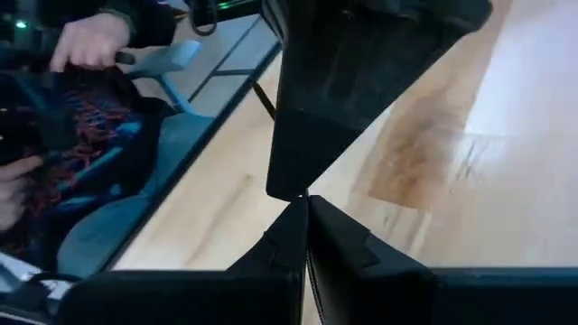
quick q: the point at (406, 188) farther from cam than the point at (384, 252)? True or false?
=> true
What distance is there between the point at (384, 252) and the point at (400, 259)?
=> about 0.4 cm
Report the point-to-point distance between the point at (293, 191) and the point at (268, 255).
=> about 3.9 cm
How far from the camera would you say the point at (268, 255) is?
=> about 6.3 cm
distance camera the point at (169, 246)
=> about 21.1 cm
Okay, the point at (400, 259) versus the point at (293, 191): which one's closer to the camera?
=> the point at (400, 259)
